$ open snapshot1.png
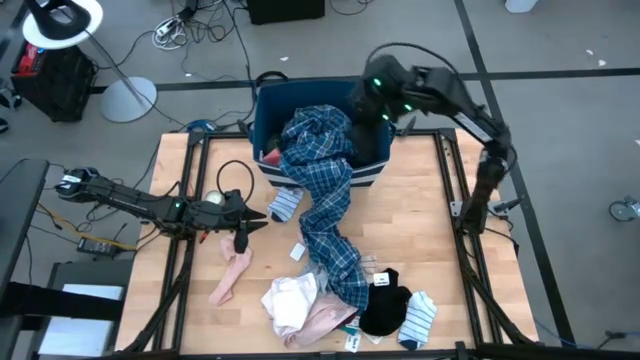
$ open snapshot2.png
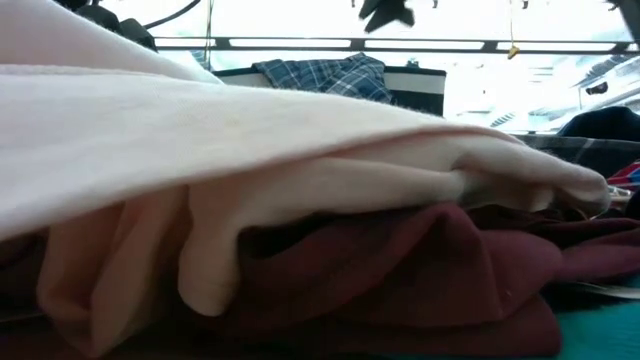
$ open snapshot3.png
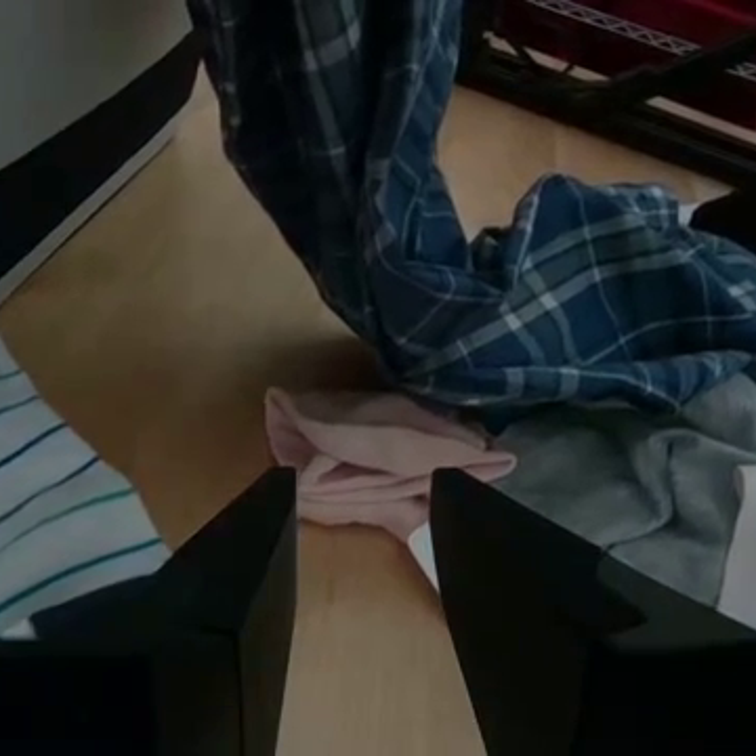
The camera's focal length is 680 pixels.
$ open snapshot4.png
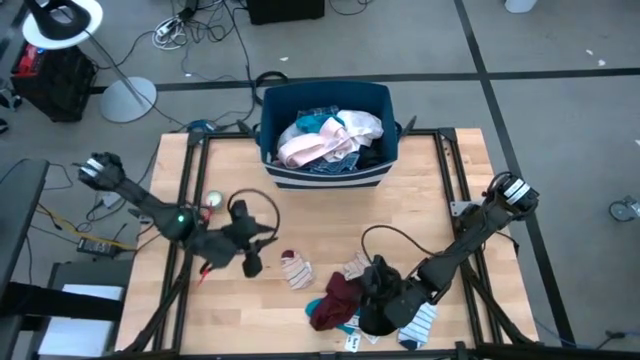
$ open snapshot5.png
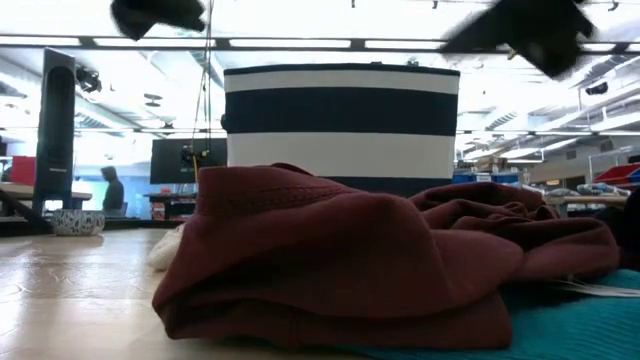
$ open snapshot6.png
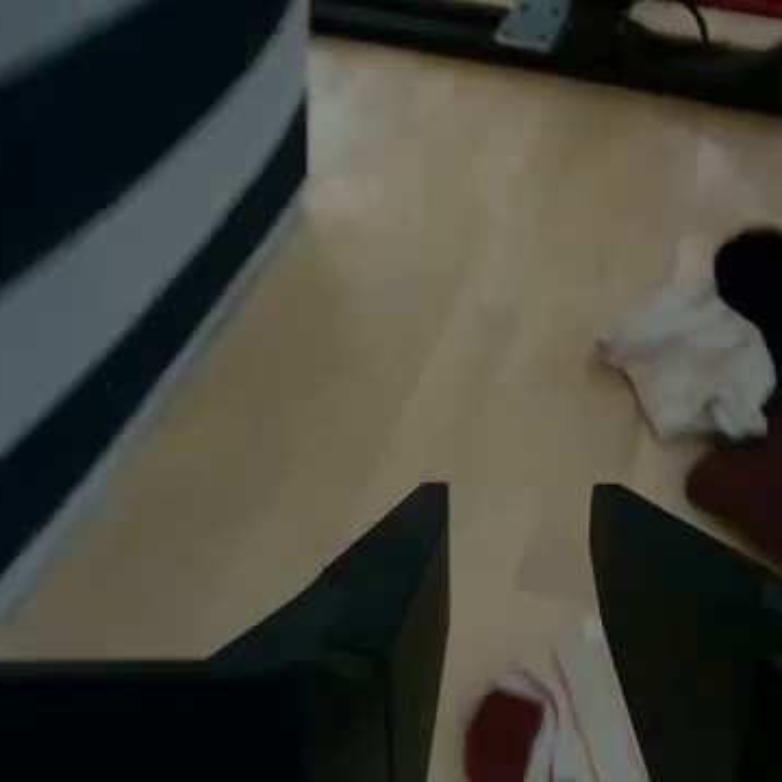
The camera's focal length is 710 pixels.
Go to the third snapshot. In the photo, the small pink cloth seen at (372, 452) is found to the right of the gripper.
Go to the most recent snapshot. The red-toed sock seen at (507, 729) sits 211 mm from the gripper's fingertips.
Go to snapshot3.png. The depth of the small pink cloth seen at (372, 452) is 253 mm.
